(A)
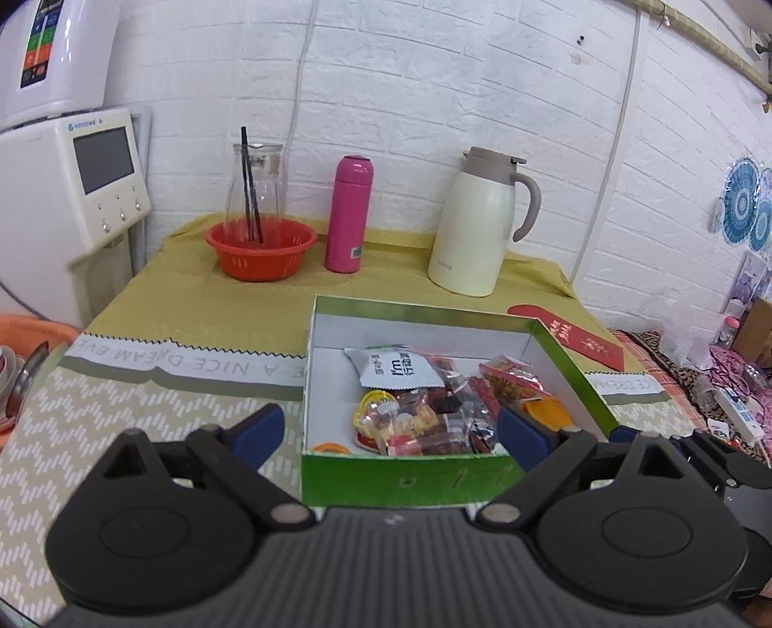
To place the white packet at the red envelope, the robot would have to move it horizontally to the right in the image.
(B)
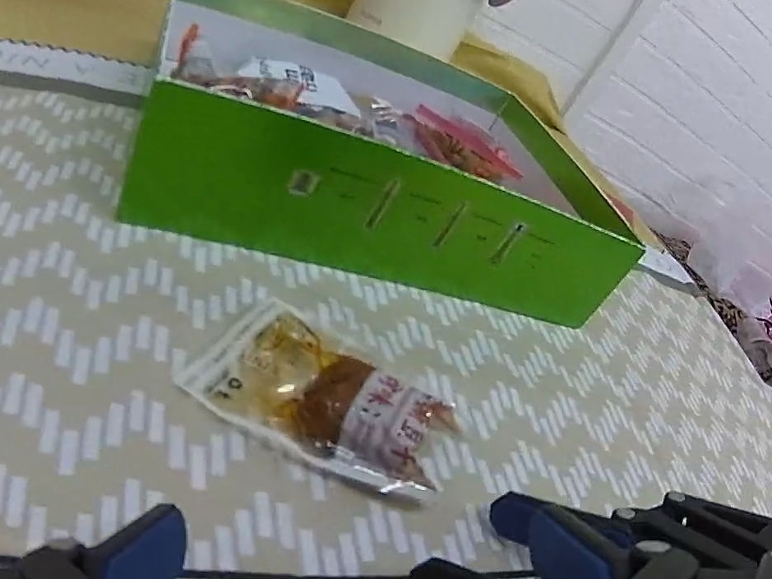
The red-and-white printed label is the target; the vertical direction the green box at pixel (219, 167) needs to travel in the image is down.
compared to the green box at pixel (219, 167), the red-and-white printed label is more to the right in this shot.
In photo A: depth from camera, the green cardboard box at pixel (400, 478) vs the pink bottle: closer
